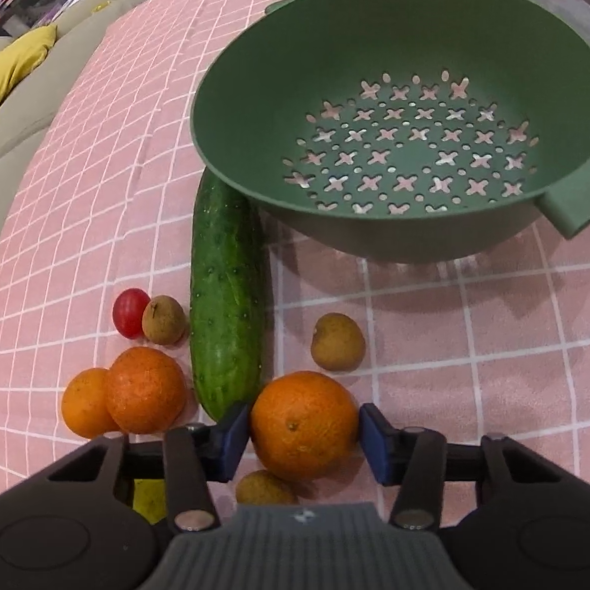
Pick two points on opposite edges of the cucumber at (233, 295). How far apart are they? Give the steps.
Real span ~ 3.8 cm
Endpoints: (190, 294), (265, 296)
Apparent span = sqrt((265 - 190)**2 + (296 - 294)**2) = 75 px
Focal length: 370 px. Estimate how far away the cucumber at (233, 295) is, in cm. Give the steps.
Distance = focal length * real span / apparent span = 370 * 3.8 / 75 = 18.7 cm
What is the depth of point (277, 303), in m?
0.202
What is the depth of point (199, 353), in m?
0.170
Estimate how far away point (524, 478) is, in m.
0.072
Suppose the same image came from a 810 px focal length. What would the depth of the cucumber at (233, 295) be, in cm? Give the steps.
Distance = focal length * real span / apparent span = 810 * 3.8 / 75 = 41.0 cm
